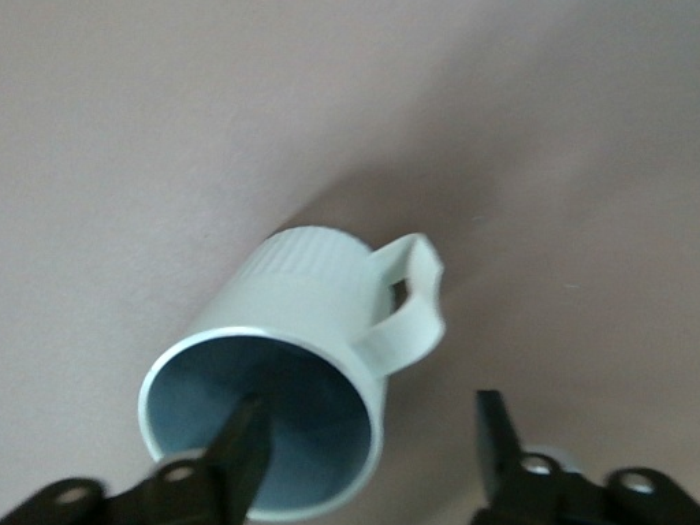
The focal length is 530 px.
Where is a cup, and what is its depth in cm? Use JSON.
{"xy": [304, 330], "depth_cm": 15.9}
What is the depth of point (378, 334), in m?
0.170
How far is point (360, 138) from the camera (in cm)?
24.4
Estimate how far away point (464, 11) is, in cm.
22.2
